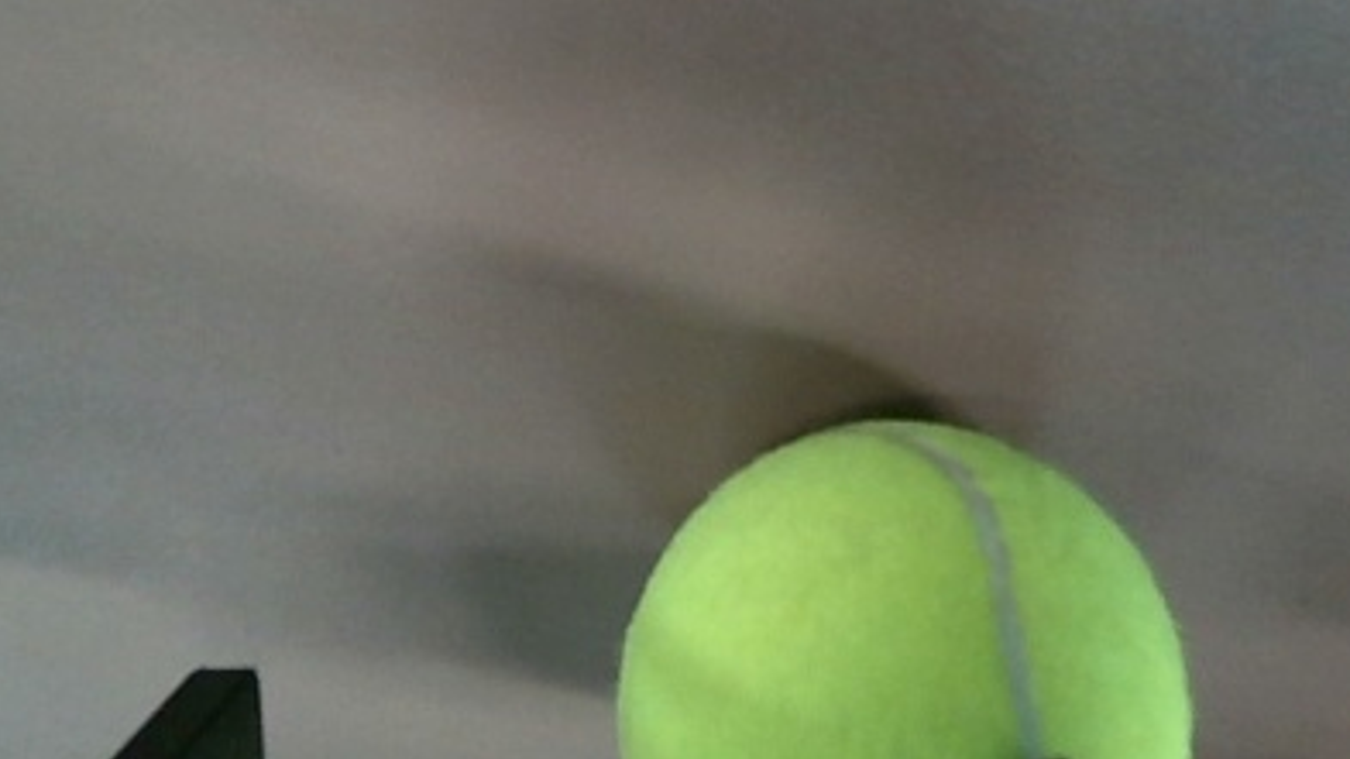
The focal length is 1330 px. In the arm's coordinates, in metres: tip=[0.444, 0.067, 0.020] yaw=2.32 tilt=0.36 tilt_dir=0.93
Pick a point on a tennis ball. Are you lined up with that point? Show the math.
Tennis ball: pixel (898, 712)
Spot straight below the gripper: (663, 705)
Error right in the image ~ 0.025 m
Error up in the image ~ 0.021 m
Image right, in the arm's axes = (cos(yaw), sin(yaw)) = (cos(2.32), sin(2.32)) = (-0.681, 0.732)
Image up, in the arm's axes = (-sin(yaw), cos(yaw)) = (-0.732, -0.681)
Move = error right * image right + error up * image up = 0.025 * (-0.681, 0.732) + 0.021 * (-0.732, -0.681) = (-0.032, 0.004) m
Target = tip + move = (0.444, 0.067) + (-0.032, 0.004) = (0.412, 0.071) m
Length of the move = sqrt((-0.032)**2 + 0.004**2) = 0.032 m
Lined up (within 0.02 m)? 0.032 >= 0.02, so no
